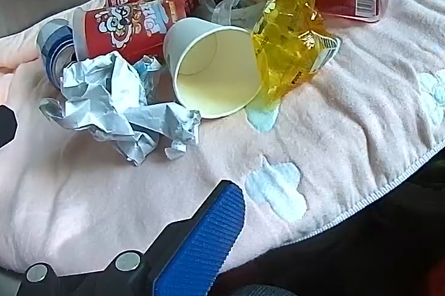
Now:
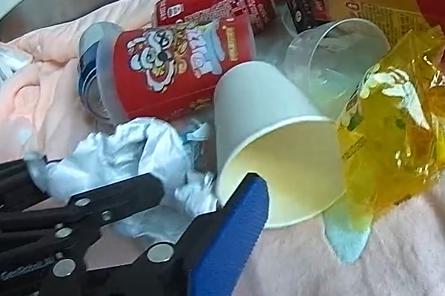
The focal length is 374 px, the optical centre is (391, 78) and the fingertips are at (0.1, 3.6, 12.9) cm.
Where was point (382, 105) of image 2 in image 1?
[279, 28]
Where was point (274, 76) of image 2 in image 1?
[204, 22]
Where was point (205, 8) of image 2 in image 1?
out of view
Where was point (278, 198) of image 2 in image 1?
[214, 97]
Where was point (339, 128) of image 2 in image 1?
[253, 36]
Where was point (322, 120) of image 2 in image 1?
[240, 30]
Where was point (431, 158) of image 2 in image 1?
[315, 58]
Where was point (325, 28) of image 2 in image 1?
out of view
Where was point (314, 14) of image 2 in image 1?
out of view
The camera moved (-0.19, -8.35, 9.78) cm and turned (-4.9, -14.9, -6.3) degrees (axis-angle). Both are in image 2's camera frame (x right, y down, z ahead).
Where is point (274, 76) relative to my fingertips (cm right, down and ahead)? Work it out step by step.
In image 1: (204, 22)
Lens distortion: too large to triangulate
Depth by eye ~ 20.5 cm
Right of the camera ~ -6.7 cm
Down from the camera ~ -0.1 cm
From the fingertips = (right, down, depth) - fingertips = (-6.7, -0.1, 20.5) - (0.1, 3.6, 12.9) = (-6.8, -3.7, 7.6) cm
Is that point where the fingertips would close? no
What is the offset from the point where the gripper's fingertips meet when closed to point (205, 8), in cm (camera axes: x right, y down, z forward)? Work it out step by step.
In image 1: out of view, so can't triangulate
Depth by eye ~ 28.3 cm
Right of the camera ~ -15.7 cm
Down from the camera ~ -6.0 cm
From the fingertips = (right, down, depth) - fingertips = (-15.7, -6.0, 28.3) - (0.1, 3.6, 12.9) = (-15.8, -9.6, 15.4) cm
Is that point where the fingertips would close? no
